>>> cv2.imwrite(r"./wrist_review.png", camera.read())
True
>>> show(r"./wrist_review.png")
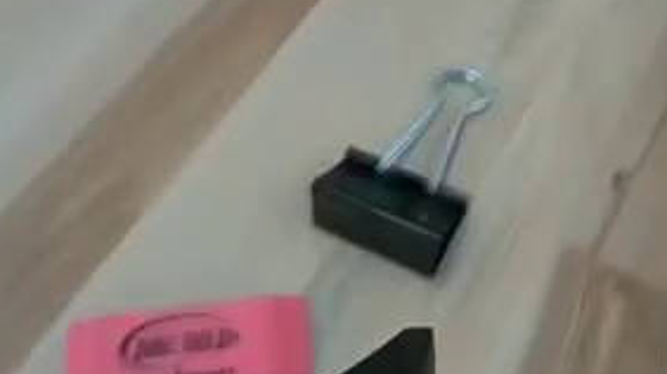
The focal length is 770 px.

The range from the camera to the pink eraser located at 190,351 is 6.7in.
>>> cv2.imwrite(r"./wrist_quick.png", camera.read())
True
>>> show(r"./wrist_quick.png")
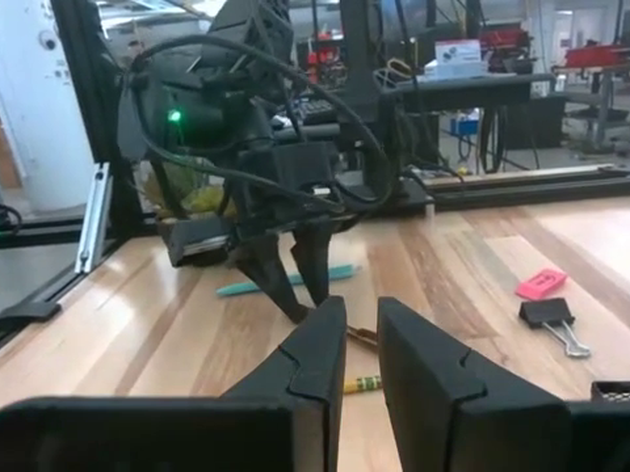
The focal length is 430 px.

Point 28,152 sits 144.4in from the camera.
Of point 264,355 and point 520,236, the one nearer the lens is point 264,355.
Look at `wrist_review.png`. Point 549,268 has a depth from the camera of 6.9in.
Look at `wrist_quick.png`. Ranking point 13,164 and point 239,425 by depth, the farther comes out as point 13,164.
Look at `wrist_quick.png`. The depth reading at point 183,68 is 13.2in.
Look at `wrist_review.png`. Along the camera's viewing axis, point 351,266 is 7.2in out.
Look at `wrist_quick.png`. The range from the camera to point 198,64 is 13.4in.
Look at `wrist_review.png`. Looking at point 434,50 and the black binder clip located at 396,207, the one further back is point 434,50.
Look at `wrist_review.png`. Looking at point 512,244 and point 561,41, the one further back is point 561,41.
